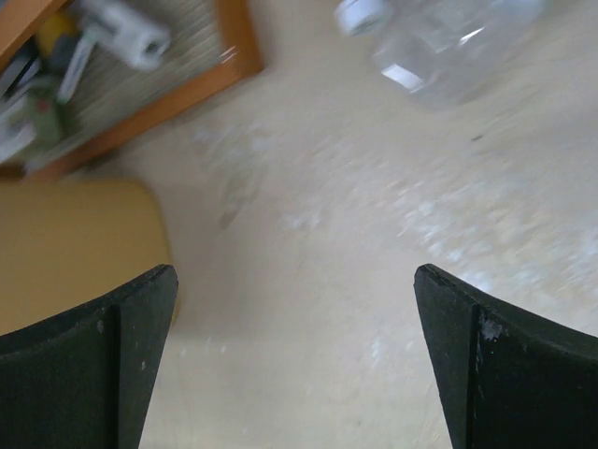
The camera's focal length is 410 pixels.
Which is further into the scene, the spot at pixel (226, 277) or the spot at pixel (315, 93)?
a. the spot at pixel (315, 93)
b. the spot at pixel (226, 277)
b.
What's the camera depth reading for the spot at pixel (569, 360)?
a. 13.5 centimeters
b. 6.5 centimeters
b.
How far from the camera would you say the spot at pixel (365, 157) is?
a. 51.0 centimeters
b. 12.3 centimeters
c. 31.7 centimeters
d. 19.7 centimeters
c.
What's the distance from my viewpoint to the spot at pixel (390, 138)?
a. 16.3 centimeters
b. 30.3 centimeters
b.
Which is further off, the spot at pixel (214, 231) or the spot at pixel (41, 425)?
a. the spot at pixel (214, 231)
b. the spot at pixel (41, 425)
a.
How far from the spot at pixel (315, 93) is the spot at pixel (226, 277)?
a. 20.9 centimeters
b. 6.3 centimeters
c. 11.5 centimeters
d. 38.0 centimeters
a.
